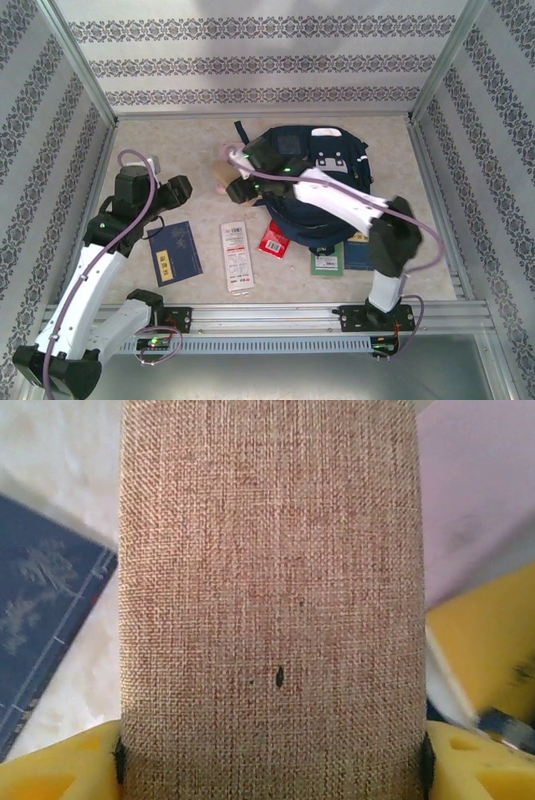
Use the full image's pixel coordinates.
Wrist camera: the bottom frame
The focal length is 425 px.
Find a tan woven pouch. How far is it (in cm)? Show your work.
Location: (274, 596)
Endpoints: (120, 583), (423, 583)
Size in pixels = 423 − 120 = 303 px
True size ≈ 5.6 cm
Distance = focal length × true size ÷ size in pixels = 425 × 5.6 ÷ 303 = 7.9 cm
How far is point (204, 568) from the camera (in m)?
0.072
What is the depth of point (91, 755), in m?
0.076
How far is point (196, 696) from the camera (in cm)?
7.2
